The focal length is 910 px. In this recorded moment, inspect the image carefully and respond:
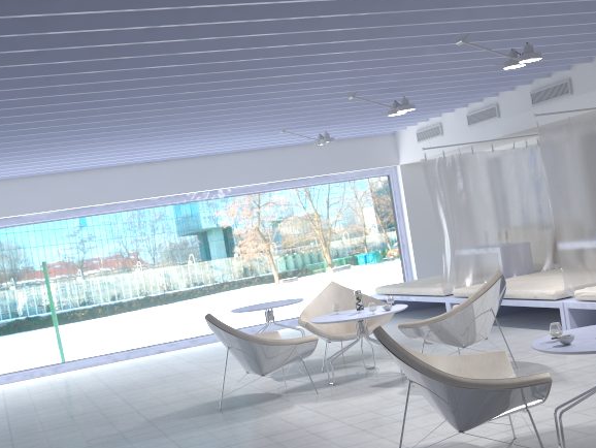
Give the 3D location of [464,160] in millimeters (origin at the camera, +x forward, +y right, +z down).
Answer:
(10220, 1872, -713)

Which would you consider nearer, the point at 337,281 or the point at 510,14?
the point at 510,14

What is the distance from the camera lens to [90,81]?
618 cm

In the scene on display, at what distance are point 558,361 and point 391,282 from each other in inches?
318

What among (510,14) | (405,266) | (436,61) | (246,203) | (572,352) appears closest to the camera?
(572,352)

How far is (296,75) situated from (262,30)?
193 centimetres

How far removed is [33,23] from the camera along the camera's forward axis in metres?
4.72

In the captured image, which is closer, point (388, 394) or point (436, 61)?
point (388, 394)

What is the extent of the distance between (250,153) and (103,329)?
3.43 metres

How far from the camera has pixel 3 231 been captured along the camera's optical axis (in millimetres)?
13035

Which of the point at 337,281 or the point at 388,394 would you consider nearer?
the point at 388,394

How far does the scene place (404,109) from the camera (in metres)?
8.53

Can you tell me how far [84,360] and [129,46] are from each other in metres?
6.90

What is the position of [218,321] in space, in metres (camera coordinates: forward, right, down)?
(7.12, -0.62, 0.76)

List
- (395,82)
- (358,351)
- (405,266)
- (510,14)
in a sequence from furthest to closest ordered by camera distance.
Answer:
(405,266)
(358,351)
(395,82)
(510,14)

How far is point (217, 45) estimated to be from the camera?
5740mm

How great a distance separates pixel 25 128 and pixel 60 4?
11.5 feet

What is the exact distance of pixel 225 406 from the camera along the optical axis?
7.28 meters

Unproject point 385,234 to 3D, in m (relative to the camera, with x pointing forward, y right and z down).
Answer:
(14.87, 1.42, 0.18)

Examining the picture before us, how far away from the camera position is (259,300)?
14126 mm

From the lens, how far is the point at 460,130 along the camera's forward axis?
11.3m

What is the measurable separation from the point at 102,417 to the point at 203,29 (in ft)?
12.4

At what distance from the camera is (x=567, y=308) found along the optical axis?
26.0ft
